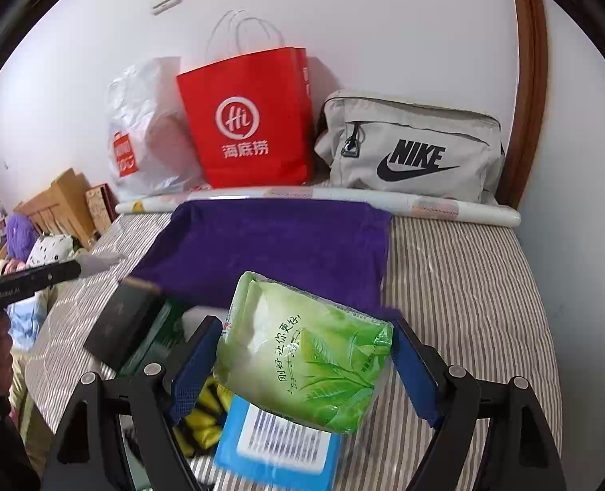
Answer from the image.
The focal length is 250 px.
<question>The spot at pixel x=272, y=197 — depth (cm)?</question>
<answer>39.8</answer>
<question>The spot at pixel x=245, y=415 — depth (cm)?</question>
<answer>14.9</answer>
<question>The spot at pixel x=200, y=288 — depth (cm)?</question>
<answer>30.9</answer>
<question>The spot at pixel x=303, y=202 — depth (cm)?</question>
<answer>38.5</answer>
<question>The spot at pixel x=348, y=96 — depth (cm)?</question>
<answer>35.8</answer>
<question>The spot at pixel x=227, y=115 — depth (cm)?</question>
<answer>39.0</answer>
